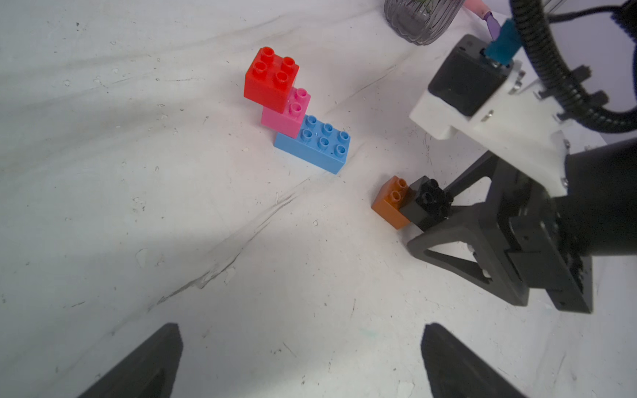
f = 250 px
the point at 381,361 depth beyond the point at 582,193: 4.4 centimetres
distance camera to the point at 221,184: 18.8 centimetres
the point at 546,284 camera depth: 14.2 centimetres
straight-line distance the point at 197,156 to the point at 546,284: 23.8 centimetres
the point at 87,54 observed depth: 18.9 centimetres
the point at 197,156 z distance from camera: 19.0 centimetres
real distance the point at 87,54 to the point at 582,193: 34.8 centimetres
